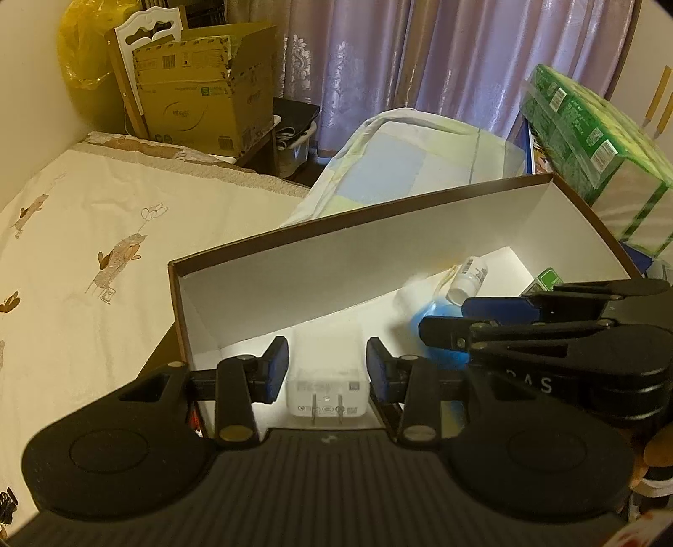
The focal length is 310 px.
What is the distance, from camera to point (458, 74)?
41.52 inches

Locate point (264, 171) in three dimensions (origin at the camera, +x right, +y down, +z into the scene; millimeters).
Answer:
(-268, -396, 1245)

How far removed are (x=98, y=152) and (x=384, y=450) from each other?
4.198 ft

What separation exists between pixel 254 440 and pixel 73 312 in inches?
28.40

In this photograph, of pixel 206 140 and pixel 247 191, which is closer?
pixel 247 191

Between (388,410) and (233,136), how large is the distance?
2.954 ft

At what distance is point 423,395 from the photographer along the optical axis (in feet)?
0.252

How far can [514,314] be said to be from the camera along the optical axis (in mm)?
167

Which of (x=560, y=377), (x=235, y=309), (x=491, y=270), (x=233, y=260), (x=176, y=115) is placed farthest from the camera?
(x=176, y=115)

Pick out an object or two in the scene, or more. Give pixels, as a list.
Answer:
- white charger (325, 379)

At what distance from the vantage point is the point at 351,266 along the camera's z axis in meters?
0.220

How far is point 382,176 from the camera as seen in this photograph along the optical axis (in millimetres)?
384

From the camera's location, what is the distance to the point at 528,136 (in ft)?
1.132

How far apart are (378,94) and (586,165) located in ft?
4.242

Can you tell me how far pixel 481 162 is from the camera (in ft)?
1.435

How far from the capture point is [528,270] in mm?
315

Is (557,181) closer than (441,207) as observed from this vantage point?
No

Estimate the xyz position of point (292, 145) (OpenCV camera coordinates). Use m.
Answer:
(-0.165, -0.539, 1.316)
